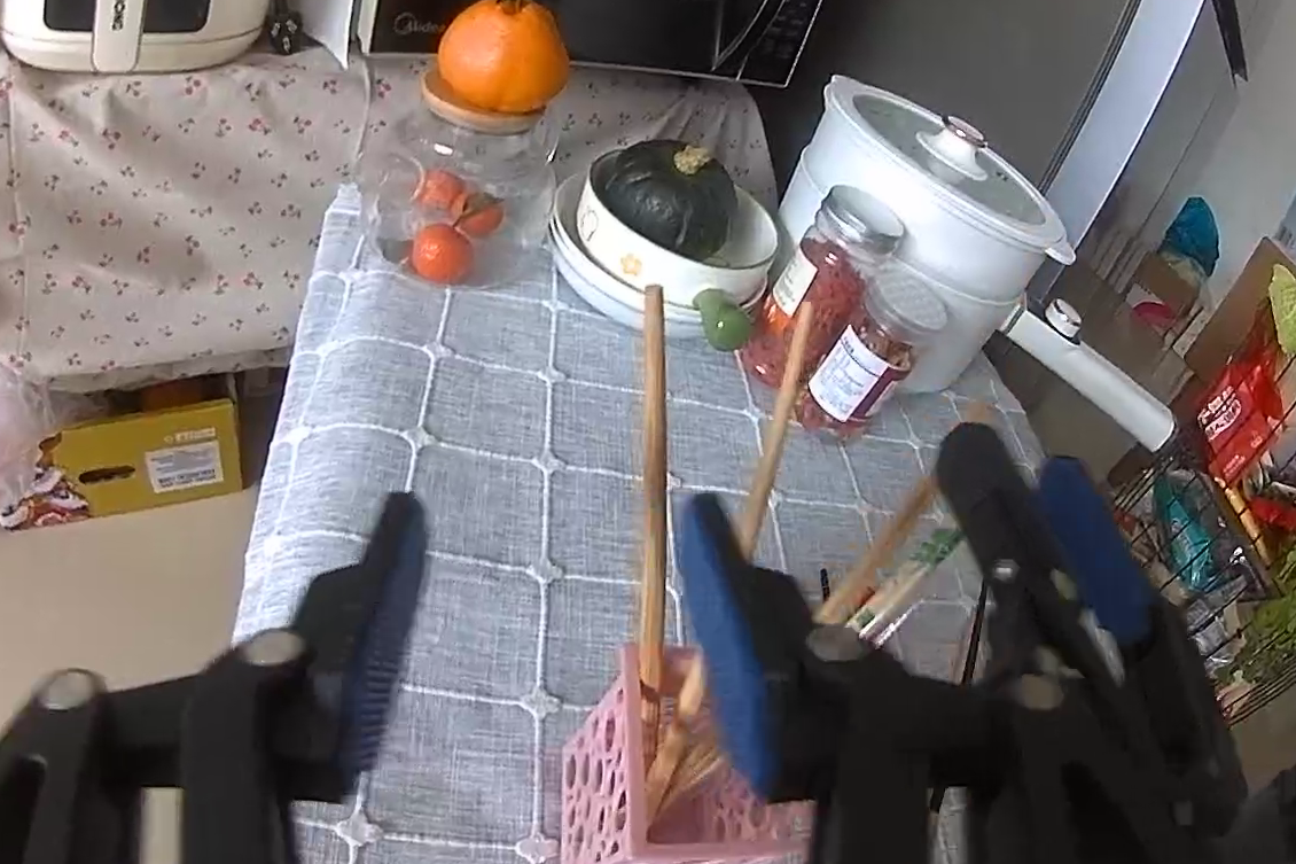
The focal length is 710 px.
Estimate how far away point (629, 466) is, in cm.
40.4
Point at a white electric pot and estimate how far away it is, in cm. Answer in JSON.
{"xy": [980, 226], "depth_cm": 41.1}
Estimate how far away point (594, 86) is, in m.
0.622
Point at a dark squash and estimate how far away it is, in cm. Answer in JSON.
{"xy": [668, 191], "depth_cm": 46.7}
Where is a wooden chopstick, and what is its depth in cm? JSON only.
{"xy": [648, 687], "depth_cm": 20.5}
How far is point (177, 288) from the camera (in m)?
0.539
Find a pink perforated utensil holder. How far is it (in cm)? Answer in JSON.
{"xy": [623, 854], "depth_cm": 16.3}
